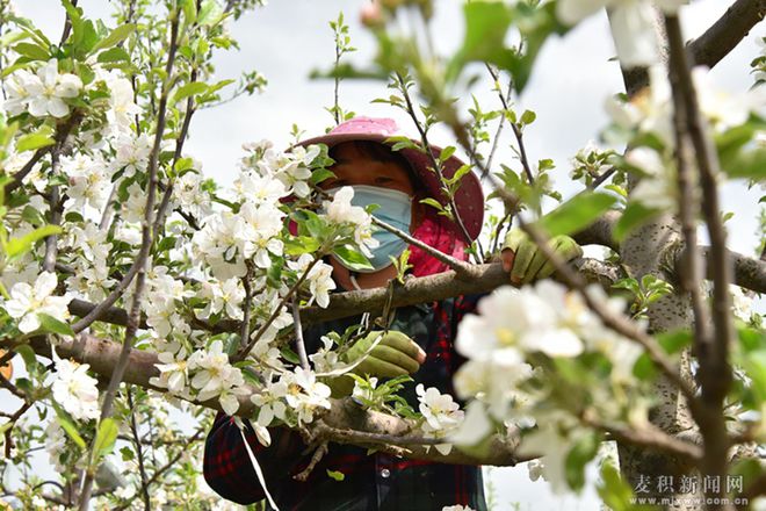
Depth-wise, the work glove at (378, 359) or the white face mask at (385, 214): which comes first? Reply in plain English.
The work glove sits closer.
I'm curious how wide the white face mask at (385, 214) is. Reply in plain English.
It's about 0.5 feet across.
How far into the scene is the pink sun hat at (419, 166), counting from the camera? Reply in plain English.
8.2 feet or so.
